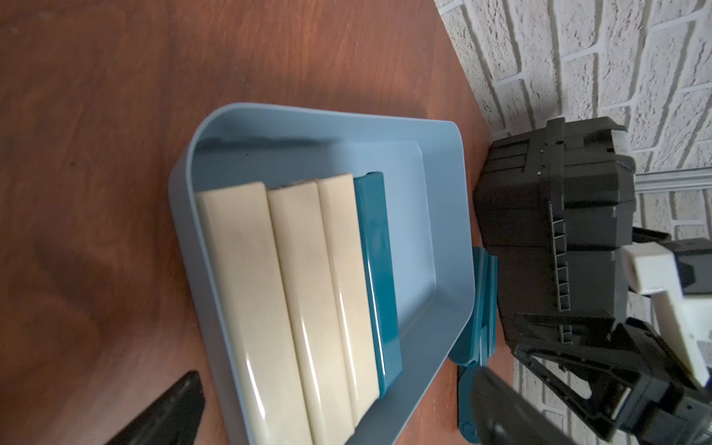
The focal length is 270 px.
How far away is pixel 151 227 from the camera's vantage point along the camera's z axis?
107mm

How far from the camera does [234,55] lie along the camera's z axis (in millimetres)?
136

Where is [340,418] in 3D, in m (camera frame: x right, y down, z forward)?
(-0.008, 0.097, 0.147)

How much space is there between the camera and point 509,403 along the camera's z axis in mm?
77

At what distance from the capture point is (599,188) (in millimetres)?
359

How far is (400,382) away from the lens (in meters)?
0.217

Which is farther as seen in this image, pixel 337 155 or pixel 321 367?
pixel 337 155

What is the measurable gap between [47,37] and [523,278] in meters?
0.574

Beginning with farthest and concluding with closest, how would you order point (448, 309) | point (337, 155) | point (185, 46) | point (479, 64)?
point (479, 64) → point (448, 309) → point (337, 155) → point (185, 46)

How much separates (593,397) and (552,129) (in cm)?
36.7

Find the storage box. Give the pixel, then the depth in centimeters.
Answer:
(429, 231), 31.4 centimeters

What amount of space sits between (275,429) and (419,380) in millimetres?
140

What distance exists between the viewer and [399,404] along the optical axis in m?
0.201

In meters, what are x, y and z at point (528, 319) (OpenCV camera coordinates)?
(0.186, 0.098, 0.309)

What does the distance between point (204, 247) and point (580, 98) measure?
654 mm

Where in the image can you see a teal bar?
[377, 266]

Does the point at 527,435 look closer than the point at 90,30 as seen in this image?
Yes

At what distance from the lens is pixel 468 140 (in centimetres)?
43.8

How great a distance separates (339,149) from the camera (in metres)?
0.200
